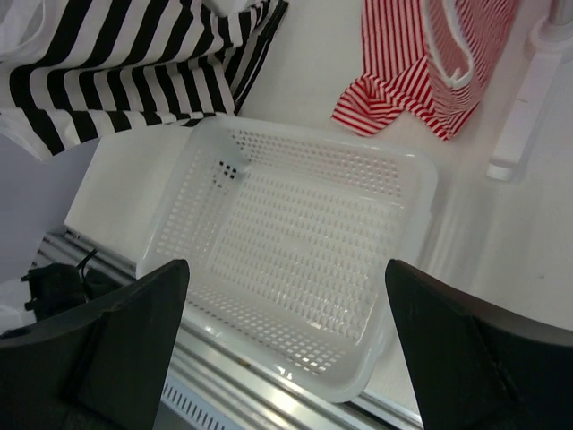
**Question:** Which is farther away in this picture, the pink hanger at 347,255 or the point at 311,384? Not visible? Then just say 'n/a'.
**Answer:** n/a

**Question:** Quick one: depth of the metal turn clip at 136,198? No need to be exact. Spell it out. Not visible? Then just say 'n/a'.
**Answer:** n/a

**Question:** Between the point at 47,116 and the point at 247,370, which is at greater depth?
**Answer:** The point at 247,370

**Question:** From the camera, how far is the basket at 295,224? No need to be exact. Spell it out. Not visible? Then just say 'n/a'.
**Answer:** Five hundred nine millimetres

